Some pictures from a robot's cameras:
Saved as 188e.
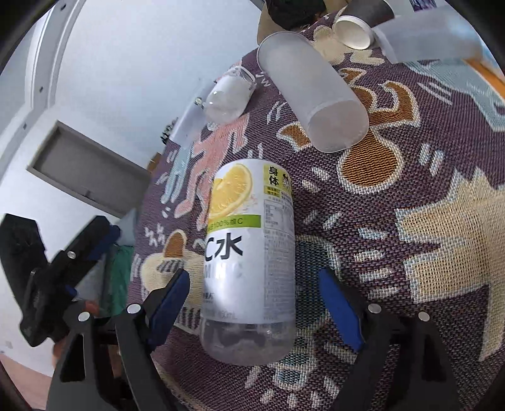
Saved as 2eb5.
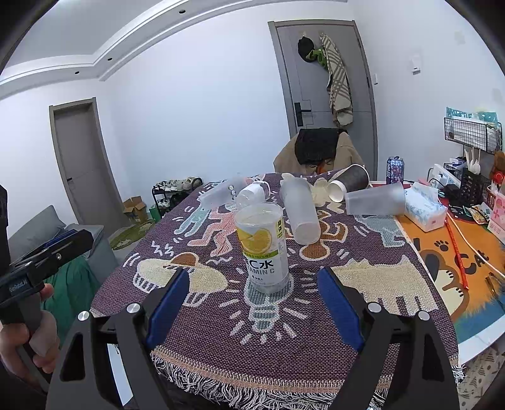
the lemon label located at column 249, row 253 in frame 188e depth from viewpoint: 10 cm.
